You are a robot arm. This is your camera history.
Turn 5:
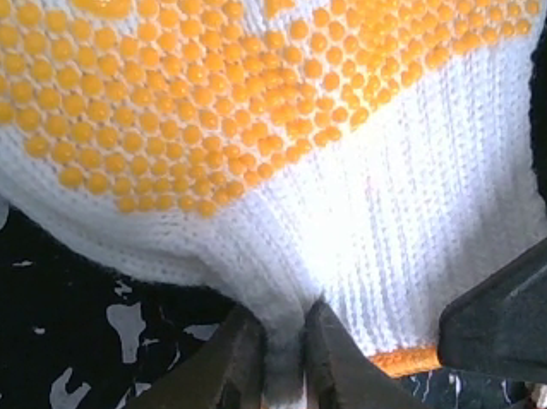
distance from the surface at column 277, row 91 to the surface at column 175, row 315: 2 in
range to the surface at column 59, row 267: 5 in
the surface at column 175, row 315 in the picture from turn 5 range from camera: 6 in
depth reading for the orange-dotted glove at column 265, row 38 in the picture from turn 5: 5 in
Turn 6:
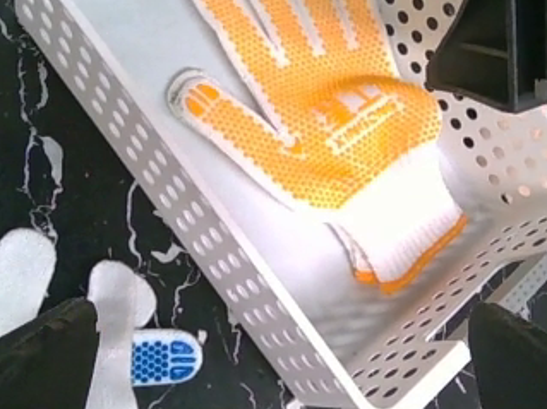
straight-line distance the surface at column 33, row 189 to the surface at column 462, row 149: 10 in
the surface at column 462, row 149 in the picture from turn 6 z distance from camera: 17 in
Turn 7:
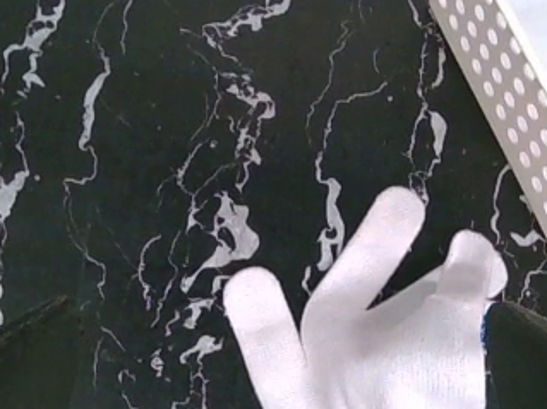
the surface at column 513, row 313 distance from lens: 5 in
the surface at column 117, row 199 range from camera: 15 in
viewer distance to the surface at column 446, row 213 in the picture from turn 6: 16 in
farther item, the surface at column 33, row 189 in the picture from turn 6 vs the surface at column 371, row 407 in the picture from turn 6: The surface at column 33, row 189 in the picture from turn 6
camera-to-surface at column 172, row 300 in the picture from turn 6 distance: 14 in
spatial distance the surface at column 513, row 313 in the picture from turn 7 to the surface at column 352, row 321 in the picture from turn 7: 8 in
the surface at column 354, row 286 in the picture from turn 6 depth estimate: 16 in
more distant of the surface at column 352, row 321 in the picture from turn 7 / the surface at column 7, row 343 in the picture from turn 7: The surface at column 352, row 321 in the picture from turn 7
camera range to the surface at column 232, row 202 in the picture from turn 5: 5 in
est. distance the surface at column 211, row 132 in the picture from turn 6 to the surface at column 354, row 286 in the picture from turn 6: 5 in
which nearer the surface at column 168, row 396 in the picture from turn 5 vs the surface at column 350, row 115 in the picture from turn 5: The surface at column 168, row 396 in the picture from turn 5
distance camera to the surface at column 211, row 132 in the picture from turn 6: 15 in
